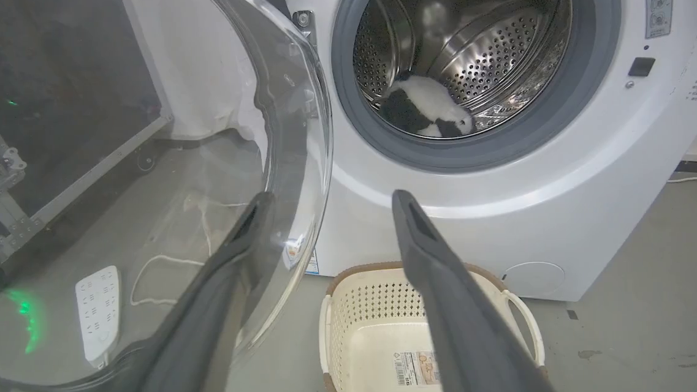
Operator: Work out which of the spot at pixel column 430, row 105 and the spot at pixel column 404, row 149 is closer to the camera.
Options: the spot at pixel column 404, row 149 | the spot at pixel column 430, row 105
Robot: the spot at pixel column 404, row 149
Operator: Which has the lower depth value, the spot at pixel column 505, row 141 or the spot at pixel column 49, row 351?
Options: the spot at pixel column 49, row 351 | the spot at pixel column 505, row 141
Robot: the spot at pixel column 505, row 141
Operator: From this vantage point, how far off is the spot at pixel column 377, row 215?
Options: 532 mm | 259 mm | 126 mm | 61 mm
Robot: 532 mm
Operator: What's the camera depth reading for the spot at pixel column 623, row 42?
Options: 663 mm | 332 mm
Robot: 332 mm
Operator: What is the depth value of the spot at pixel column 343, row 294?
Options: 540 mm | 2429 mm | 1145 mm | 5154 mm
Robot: 540 mm
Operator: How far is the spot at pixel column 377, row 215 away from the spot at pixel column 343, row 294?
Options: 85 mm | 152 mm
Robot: 152 mm
